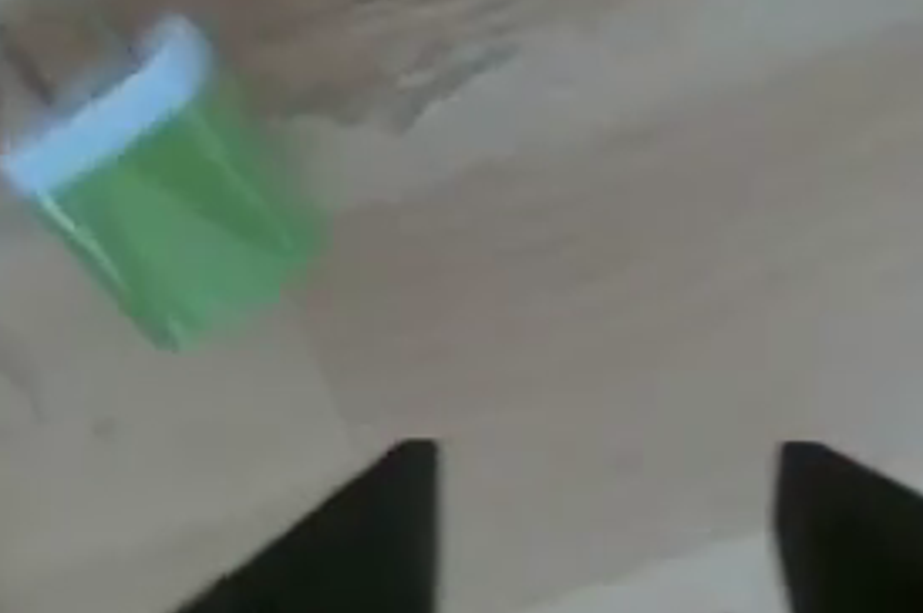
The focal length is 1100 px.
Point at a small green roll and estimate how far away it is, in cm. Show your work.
Pixel: (146, 173)
Opposite edges: (96, 96), (266, 305)
Size in pixels = sqrt((266 - 96)^2 + (305 - 96)^2) = 269 px
Actual size: about 3.6 cm
Depth = focal length * actual size / size in pixels = 1100 * 3.6 / 269 = 14.7 cm
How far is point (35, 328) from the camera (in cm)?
17.3
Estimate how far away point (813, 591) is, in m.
0.095
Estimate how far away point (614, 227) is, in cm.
18.6
